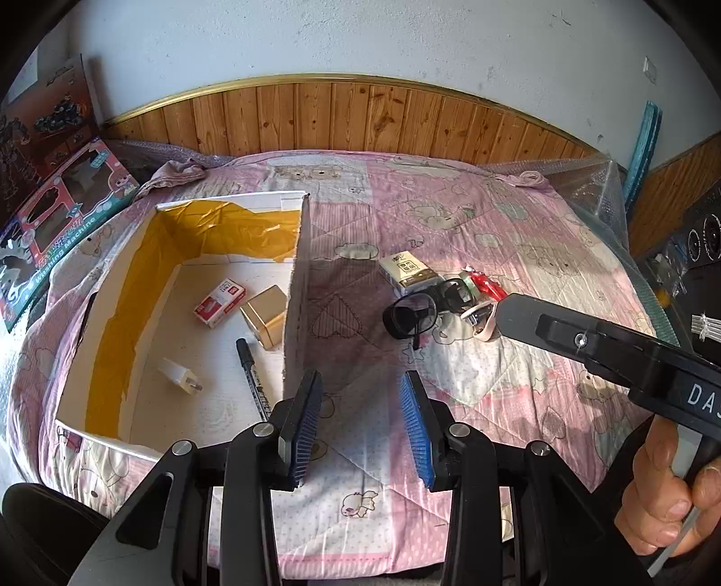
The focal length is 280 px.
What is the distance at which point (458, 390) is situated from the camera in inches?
11.87

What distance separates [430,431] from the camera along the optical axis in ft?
0.26

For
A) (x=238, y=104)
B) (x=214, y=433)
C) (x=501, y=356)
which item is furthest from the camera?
(x=238, y=104)

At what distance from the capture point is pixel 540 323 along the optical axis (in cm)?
9.7

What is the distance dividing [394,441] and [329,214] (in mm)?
392

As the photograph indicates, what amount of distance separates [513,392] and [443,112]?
0.67 m

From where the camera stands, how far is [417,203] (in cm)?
54.0

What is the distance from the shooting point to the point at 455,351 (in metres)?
0.34

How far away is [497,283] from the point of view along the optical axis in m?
0.41

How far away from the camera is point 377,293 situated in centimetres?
38.2

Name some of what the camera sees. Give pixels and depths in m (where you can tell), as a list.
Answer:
- gold box [265,316]: 0.287 m
- black marker [253,372]: 0.285 m
- white plug [178,374]: 0.247 m
- beige pack [406,269]: 0.368 m
- phone [89,311]
- red-and-white pack [220,303]: 0.327 m

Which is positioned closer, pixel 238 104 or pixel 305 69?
pixel 305 69

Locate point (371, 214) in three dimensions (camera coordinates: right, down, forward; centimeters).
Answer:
(2.1, -17.1, 50.0)

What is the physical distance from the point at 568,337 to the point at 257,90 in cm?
74.2

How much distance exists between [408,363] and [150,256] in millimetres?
370

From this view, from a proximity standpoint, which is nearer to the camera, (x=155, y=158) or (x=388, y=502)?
(x=388, y=502)

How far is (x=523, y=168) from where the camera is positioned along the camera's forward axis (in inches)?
26.50

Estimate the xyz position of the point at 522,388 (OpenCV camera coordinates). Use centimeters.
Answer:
(20.9, 10.7, 30.2)
